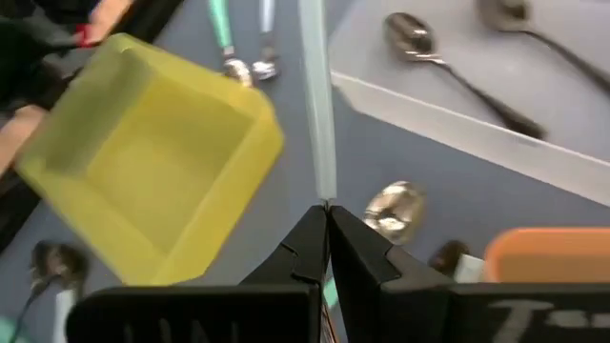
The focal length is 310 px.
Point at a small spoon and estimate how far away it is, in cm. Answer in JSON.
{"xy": [502, 13], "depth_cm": 26.8}
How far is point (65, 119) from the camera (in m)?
0.370
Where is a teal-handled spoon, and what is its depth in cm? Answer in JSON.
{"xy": [235, 68], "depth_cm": 36.0}
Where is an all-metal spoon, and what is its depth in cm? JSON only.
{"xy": [395, 209], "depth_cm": 24.7}
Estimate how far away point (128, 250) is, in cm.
29.0
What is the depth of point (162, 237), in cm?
32.1
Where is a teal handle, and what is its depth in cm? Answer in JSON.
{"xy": [223, 41], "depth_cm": 37.9}
